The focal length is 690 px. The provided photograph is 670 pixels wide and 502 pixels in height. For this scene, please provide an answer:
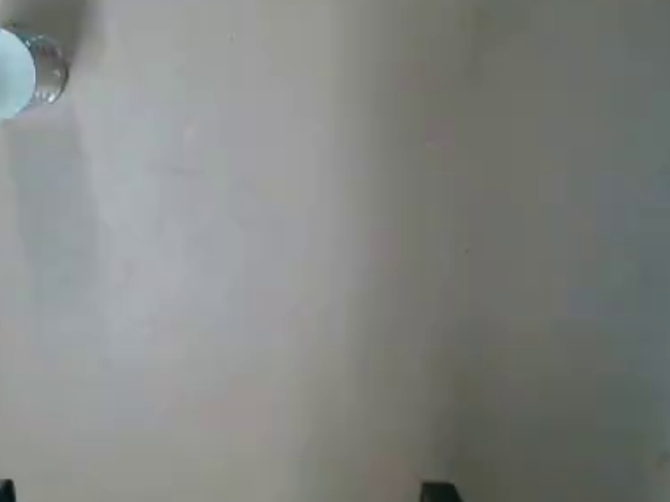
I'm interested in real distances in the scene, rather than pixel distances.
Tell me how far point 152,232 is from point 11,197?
117 millimetres

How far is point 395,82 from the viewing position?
1.730 feet

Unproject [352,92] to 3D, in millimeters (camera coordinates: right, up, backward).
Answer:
(12, 120, -527)

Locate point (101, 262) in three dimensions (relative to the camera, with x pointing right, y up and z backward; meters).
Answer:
(-0.193, -0.009, -0.549)

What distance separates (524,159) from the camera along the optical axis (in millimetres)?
552

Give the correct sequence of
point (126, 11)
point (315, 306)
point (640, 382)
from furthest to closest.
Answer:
point (640, 382), point (315, 306), point (126, 11)

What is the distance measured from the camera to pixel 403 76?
527 mm

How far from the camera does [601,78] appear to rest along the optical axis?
0.539 metres

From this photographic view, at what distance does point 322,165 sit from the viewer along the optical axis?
1.774 ft

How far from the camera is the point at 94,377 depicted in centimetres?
57.6

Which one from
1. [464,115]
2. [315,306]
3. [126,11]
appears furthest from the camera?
[315,306]

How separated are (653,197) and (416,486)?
1.038 ft

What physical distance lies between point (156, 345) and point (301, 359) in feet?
0.408

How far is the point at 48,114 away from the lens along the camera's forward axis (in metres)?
0.513

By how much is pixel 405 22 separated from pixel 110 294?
31.7 cm

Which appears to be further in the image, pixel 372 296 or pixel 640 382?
pixel 640 382

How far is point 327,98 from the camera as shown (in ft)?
1.728

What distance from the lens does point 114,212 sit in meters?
0.538

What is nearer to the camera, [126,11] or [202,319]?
[126,11]

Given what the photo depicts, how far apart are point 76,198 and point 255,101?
0.163m

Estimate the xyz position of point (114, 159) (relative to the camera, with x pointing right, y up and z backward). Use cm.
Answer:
(-17.4, 7.2, -52.7)

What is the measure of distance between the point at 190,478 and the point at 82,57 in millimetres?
375

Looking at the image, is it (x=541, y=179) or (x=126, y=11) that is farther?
(x=541, y=179)
